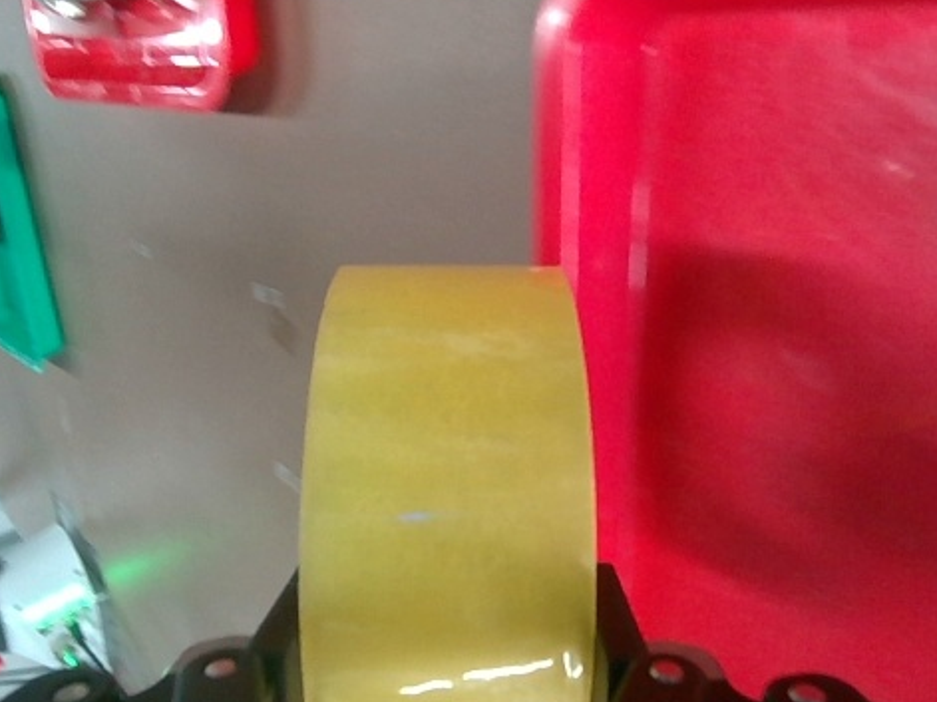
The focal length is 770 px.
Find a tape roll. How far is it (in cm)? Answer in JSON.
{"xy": [450, 448], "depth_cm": 13.7}
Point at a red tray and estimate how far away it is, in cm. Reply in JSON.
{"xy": [842, 120], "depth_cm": 20.8}
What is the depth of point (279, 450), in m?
0.53
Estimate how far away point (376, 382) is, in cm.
14.2
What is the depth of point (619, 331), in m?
0.28
